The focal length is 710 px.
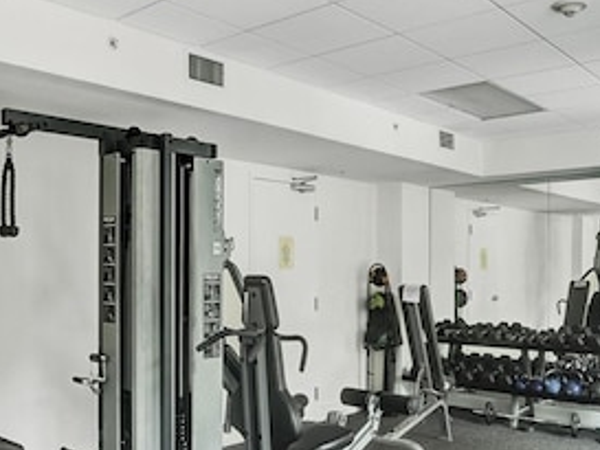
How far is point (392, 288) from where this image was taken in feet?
22.4

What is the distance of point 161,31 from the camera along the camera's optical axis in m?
3.70

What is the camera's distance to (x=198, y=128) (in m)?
4.51

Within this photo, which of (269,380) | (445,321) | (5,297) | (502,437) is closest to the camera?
(269,380)

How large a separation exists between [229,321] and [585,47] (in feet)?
9.77

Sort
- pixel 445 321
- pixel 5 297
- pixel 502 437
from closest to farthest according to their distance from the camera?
pixel 5 297
pixel 502 437
pixel 445 321

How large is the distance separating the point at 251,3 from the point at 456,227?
16.2ft

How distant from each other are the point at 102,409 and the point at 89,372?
1.21 metres

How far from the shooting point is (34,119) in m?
2.99

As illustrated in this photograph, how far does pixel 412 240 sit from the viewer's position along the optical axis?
279 inches

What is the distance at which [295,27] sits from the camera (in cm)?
372

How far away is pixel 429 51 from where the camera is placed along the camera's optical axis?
4156 mm

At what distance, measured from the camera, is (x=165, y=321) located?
340cm

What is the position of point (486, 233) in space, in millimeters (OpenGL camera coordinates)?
(2043, -116, -8087)

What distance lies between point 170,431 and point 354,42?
2283 millimetres

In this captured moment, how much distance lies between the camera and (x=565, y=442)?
579 centimetres

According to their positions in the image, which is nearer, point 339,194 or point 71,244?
point 71,244

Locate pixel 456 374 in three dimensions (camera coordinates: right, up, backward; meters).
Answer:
(1.42, -1.39, -6.63)

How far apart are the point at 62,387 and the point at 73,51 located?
2.22 metres

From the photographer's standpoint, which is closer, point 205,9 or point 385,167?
point 205,9

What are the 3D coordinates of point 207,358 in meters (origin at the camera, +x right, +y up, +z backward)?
(-0.47, -0.67, -3.47)

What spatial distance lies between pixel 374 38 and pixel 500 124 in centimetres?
251

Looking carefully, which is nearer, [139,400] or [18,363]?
[139,400]
